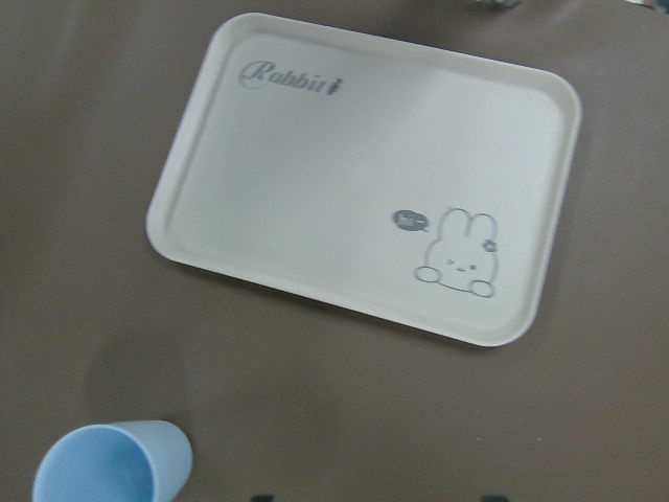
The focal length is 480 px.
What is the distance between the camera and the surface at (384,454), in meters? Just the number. 0.349
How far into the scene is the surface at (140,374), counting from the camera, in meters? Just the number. 0.375
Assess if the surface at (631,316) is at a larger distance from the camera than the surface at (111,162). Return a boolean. false
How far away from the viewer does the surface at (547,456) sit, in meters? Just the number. 0.339
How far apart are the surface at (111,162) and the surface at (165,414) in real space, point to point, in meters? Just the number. 0.214
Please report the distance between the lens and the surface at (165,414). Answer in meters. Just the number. 0.367
